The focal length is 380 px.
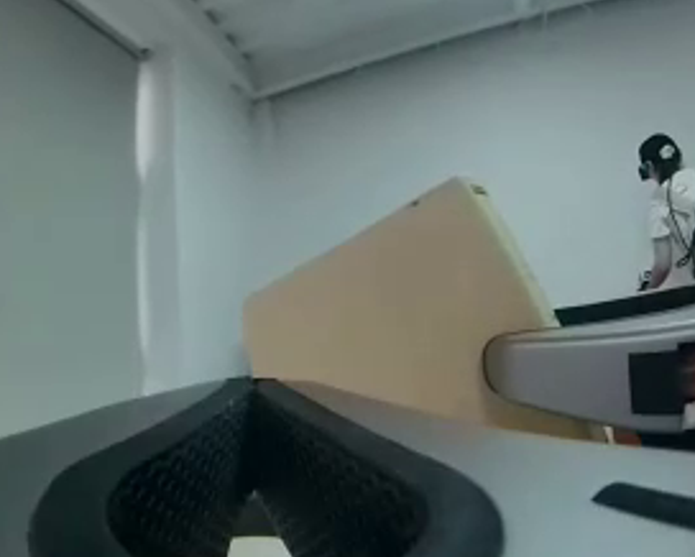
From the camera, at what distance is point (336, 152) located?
2.578 metres

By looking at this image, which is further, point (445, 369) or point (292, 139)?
point (292, 139)

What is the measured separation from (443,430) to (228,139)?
7.943 feet

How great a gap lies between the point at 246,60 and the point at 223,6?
1.861 feet

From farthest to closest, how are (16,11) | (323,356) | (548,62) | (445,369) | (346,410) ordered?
(548,62)
(16,11)
(323,356)
(445,369)
(346,410)

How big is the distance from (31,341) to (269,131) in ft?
7.127

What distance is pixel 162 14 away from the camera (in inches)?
60.47

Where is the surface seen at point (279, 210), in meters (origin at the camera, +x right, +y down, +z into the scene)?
(-0.462, -0.463, 2.627)

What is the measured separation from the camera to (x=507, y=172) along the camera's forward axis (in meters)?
2.347

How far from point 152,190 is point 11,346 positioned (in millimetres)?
951

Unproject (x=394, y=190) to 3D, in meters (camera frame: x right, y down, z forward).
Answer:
(0.316, -0.558, 2.486)

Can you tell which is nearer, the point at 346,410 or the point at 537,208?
the point at 346,410

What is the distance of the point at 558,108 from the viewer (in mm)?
2286

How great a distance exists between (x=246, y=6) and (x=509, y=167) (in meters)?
1.929

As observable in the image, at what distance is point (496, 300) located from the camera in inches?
7.24

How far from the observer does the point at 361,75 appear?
256.7 cm

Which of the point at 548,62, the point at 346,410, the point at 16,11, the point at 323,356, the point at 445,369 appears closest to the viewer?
the point at 346,410

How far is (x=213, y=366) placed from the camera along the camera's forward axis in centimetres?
171.9

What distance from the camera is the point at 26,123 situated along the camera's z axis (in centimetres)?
99.7

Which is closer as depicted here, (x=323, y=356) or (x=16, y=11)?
(x=323, y=356)

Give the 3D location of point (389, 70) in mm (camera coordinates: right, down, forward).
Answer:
(356, -1457, 2524)

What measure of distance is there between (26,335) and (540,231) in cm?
257.2

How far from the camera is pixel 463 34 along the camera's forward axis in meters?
2.324
